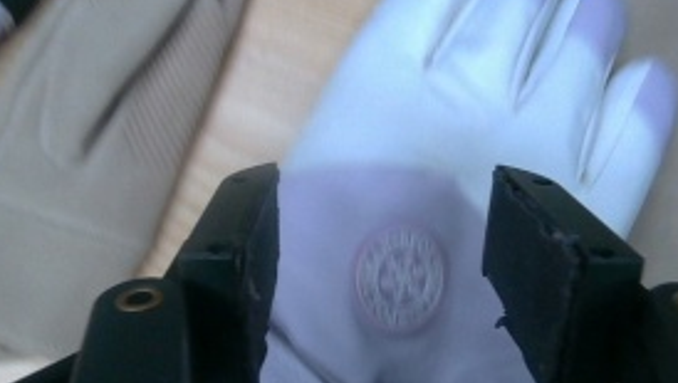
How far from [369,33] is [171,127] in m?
0.083

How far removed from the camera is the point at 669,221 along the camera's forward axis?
0.634 ft

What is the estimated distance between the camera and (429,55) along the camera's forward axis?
168 millimetres

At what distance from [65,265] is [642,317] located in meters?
0.186

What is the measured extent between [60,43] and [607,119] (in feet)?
0.696

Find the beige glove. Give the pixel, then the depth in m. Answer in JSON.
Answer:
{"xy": [68, 137], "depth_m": 0.205}

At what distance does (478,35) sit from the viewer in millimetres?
169

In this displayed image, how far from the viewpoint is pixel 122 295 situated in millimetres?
69

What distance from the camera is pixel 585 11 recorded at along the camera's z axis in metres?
0.179

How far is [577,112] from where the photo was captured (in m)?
0.162

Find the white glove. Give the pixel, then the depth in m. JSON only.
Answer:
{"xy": [451, 174], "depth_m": 0.154}

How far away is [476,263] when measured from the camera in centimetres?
15.3

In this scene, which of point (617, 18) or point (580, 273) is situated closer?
point (580, 273)

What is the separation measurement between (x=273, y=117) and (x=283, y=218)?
0.068 metres

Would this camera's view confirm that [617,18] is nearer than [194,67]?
Yes

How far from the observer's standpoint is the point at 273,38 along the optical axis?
8.90 inches

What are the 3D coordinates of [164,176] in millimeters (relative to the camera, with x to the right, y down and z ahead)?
(-65, -6, 201)

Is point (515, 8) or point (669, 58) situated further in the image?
point (669, 58)

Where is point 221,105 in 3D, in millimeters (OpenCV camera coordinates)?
(-47, -35, 215)
